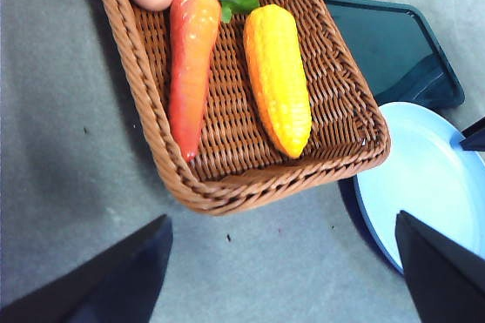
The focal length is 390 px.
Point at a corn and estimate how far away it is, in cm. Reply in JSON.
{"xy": [277, 77], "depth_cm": 31.4}
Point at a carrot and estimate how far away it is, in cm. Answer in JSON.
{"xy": [194, 10], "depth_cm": 30.5}
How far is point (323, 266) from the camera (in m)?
0.32
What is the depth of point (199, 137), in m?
0.28
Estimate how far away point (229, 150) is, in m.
0.31
